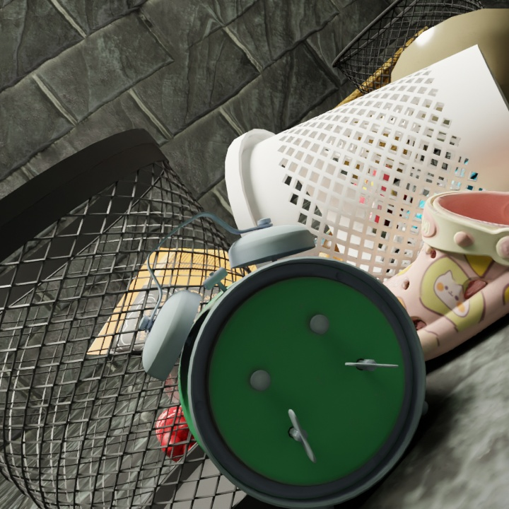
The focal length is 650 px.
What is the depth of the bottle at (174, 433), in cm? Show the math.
Edges: (164, 410), (182, 456)
True size ≈ 4.9 cm
Size in the image = √((182 − 164)² + (456 − 410)²) = 49 px
Distance = focal length × true size ÷ size in the image = 650 × 4.9 ÷ 49 = 65.0 cm
